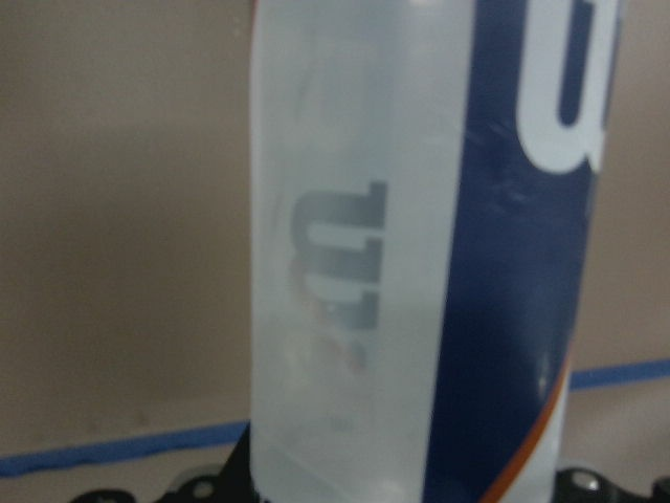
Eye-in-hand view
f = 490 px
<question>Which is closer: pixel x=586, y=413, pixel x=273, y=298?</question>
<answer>pixel x=273, y=298</answer>
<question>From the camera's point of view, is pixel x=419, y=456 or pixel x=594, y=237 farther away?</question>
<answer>pixel x=594, y=237</answer>
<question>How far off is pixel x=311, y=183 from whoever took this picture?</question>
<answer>8.0 cm</answer>
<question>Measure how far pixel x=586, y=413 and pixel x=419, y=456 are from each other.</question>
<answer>22.1 cm</answer>
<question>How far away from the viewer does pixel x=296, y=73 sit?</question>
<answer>7.8 cm</answer>
